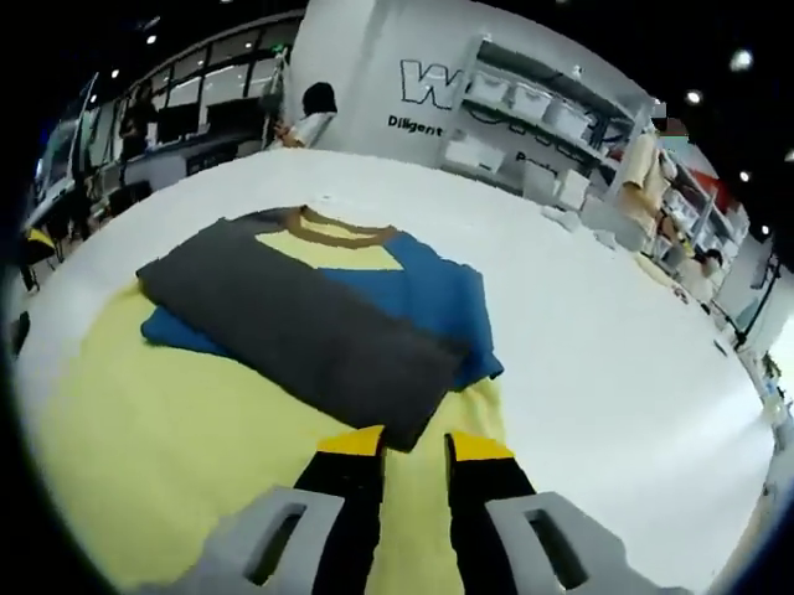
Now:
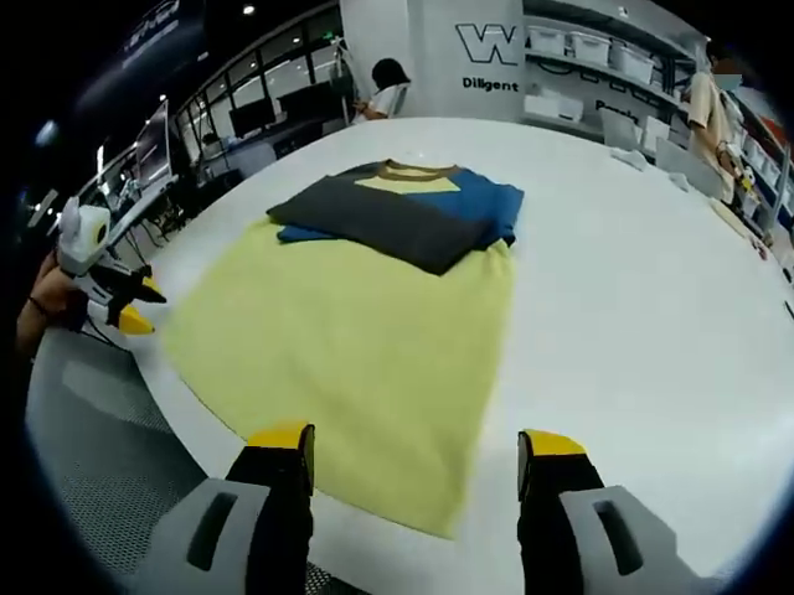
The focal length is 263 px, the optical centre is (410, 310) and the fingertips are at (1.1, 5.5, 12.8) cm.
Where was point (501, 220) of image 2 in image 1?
[481, 337]
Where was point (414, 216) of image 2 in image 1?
[340, 316]
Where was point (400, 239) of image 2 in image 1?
[323, 374]
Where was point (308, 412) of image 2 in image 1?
out of view
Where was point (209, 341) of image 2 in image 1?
out of view
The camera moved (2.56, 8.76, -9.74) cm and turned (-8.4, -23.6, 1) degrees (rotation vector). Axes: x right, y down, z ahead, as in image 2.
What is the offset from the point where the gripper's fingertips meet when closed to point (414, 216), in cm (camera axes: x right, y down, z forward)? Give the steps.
Match in image 1: (340, 316)
Lens distortion: too large to triangulate
Estimated depth ≈ 28.6 cm
Right of the camera ≈ 0.5 cm
Down from the camera ≈ -10.8 cm
Offset = (right, down, depth) − fingertips = (0.5, -10.8, 28.6) − (1.1, 5.5, 12.8) = (-0.6, -16.3, 15.8) cm
Is that point where the fingertips would close? no
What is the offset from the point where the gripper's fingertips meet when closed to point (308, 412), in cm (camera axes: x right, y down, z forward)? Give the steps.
Match in image 1: out of view, so can't triangulate
Estimated depth ≈ 15.3 cm
Right of the camera ≈ -6.7 cm
Down from the camera ≈ 6.6 cm
Offset = (right, down, depth) − fingertips = (-6.7, 6.6, 15.3) − (1.1, 5.5, 12.8) = (-7.8, 1.1, 2.5) cm
Is that point where the fingertips would close? no
